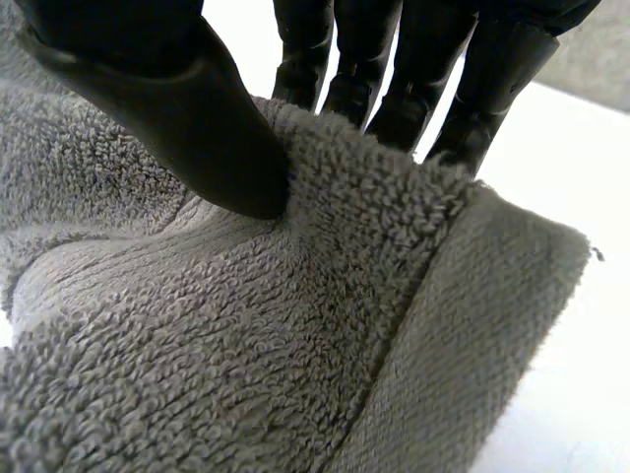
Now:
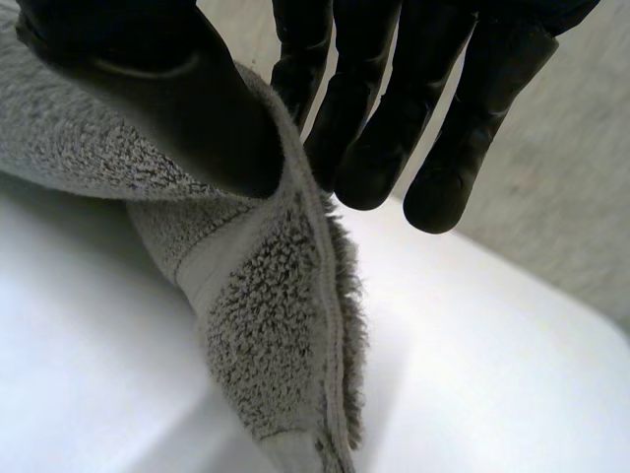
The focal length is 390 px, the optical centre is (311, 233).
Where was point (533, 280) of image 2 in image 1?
out of view
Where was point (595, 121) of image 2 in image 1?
out of view
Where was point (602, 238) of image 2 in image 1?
out of view
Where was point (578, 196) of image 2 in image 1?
out of view
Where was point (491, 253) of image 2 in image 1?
out of view
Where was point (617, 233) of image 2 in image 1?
out of view
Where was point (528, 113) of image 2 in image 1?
out of view
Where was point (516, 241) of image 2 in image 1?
out of view
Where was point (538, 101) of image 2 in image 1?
out of view
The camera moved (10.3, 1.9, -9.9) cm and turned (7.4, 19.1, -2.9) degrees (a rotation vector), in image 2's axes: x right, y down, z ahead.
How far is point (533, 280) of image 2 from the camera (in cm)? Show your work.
Same point in image 1: out of view, so can't triangulate
Estimated depth ≈ 59.4 cm
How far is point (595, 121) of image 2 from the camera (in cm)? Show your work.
Same point in image 1: out of view, so can't triangulate
Estimated depth ≈ 54.4 cm
